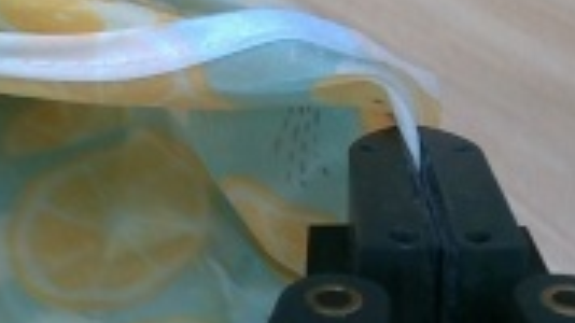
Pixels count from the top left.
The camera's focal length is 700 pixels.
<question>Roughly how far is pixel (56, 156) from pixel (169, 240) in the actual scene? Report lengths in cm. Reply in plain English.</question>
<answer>I'd say 3.8 centimeters.</answer>
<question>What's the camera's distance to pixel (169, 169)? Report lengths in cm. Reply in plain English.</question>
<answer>18.0 centimeters or so.</answer>
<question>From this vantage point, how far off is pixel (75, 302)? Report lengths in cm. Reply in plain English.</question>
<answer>That's 17.5 centimeters.</answer>
